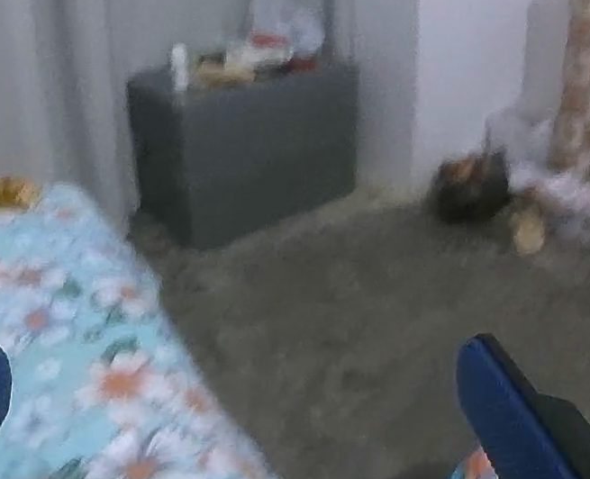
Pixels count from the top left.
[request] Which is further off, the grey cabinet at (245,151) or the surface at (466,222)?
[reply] That's the surface at (466,222).
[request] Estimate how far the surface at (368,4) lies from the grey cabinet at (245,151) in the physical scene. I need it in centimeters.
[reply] Approximately 56.2 cm.
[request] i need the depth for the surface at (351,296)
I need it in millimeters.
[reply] Looks like 1213 mm.
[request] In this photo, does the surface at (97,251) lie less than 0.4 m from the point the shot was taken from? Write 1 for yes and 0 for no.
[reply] 0
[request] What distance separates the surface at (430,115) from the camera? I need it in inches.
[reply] Around 56.1 in.
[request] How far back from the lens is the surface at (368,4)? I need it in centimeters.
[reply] It's 140.9 cm away.
